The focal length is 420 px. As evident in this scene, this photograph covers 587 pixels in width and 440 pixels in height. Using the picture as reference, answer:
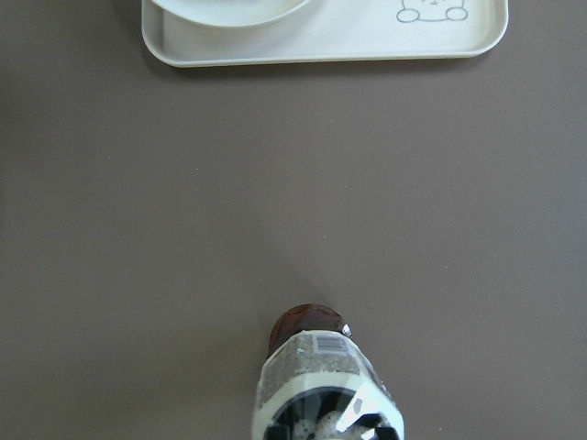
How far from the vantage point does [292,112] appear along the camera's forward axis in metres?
0.36

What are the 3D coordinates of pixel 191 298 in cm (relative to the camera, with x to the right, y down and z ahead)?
(-8.6, 6.7, 35.4)

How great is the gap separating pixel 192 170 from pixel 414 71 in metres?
0.21

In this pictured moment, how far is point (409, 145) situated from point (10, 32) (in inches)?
14.23

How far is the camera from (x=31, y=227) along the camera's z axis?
361 mm

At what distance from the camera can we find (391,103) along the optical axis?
0.36 metres

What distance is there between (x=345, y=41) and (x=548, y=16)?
0.575ft

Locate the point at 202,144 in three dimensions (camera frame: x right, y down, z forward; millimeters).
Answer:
(-79, -63, 361)

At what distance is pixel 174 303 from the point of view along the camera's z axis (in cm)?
35.4

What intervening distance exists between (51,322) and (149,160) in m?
0.16

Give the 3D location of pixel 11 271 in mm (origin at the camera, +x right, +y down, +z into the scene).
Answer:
(-240, 45, 359)

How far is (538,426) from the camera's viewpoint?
13.43 inches

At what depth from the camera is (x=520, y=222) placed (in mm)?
351

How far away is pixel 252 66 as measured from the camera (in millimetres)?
364

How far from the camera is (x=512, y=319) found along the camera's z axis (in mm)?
347

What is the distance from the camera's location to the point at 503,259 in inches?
13.76

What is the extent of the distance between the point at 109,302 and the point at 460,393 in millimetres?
299

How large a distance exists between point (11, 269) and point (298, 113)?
27.8 centimetres
